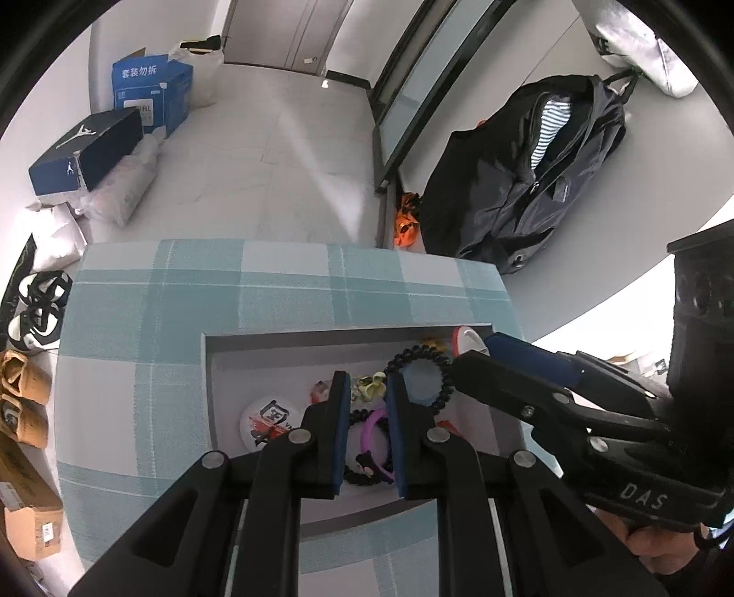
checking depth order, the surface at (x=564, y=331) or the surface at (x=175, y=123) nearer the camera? The surface at (x=564, y=331), it seems.
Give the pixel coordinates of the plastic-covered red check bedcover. I can't find the plastic-covered red check bedcover in this picture.
